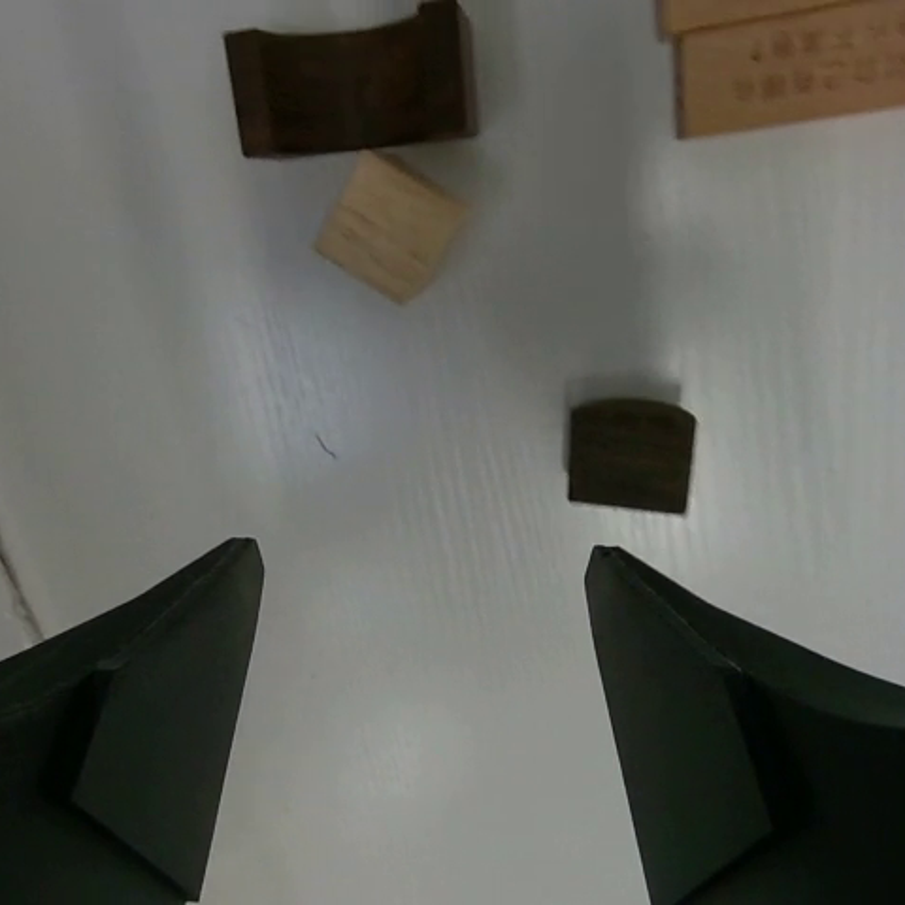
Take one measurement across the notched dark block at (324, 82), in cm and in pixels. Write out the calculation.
Real size ~ 6.1 cm
Endpoints: (234, 93), (472, 66)
Size in the image = sqrt((472 - 234)**2 + (93 - 66)**2) = 240 px
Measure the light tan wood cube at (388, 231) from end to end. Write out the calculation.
Real size ~ 3.0 cm
Endpoints: (363, 280), (418, 174)
Size in the image = sqrt((418 - 363)**2 + (280 - 174)**2) = 119 px
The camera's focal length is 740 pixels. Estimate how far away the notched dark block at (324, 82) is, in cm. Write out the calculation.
Depth = focal length * real size / size in the image = 740 * 6.1 / 240 = 18.8 cm
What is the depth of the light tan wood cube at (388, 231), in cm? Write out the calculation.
Depth = focal length * real size / size in the image = 740 * 3.0 / 119 = 18.7 cm
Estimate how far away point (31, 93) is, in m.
0.225
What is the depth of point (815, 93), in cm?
17.9
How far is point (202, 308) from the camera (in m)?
0.239
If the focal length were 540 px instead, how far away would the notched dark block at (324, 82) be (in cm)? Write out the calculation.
Depth = focal length * real size / size in the image = 540 * 6.1 / 240 = 13.7 cm
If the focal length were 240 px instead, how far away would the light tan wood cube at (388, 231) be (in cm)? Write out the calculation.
Depth = focal length * real size / size in the image = 240 * 3.0 / 119 = 6.1 cm
